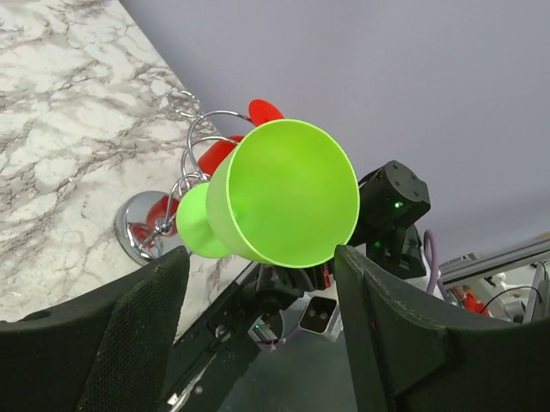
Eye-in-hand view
**Which has more distance from the camera: the spot at 263,268 or the spot at 436,240?**
The spot at 436,240 is further.

**Estimate the real-world distance between the spot at 436,240 and the spot at 263,268. Measure in mm.**
Estimated: 411 millimetres.

**Give me the depth of the spot at 126,190. Measure in mm.**
About 595 millimetres from the camera.

**Tell me: the spot at 161,305 or the spot at 132,148, which is nearer the camera?**
The spot at 161,305 is nearer the lens.

**Tell me how far into the scene the spot at 440,145 sits, measured from the camera. Measure in mm.**
The depth is 654 millimetres.

